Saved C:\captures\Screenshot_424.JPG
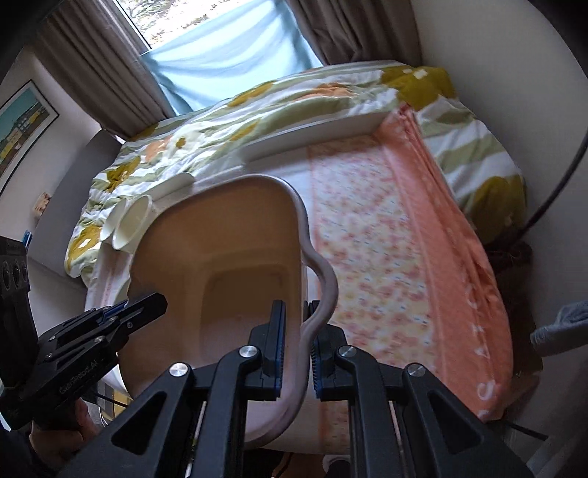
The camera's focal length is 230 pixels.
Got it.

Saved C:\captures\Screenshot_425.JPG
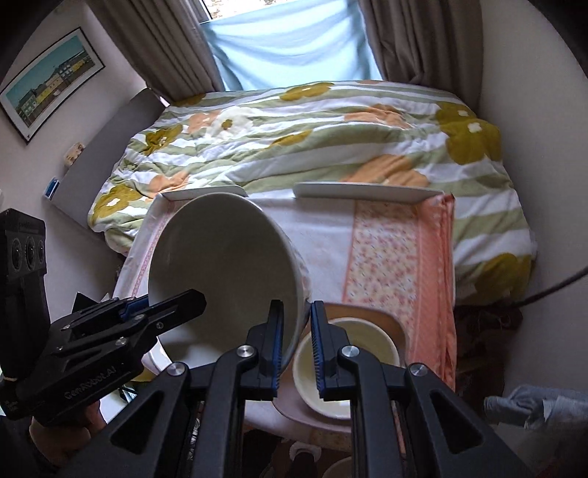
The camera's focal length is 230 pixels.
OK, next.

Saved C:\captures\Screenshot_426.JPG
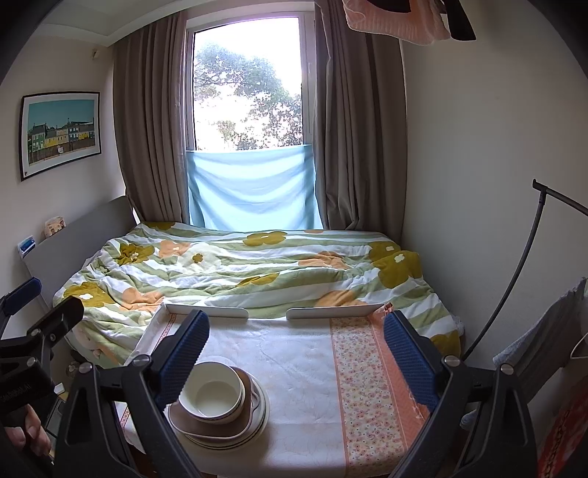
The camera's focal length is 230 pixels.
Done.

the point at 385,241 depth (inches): 52.5
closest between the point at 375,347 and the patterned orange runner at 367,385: patterned orange runner at 367,385
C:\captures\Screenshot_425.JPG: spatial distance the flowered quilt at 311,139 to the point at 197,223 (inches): 24.8
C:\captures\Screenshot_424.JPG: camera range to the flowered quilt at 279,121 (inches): 23.5
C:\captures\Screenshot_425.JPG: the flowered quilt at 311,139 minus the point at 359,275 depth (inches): 13.1
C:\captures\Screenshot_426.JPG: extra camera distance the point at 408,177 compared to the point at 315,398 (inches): 37.8
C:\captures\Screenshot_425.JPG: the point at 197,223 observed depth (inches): 5.3
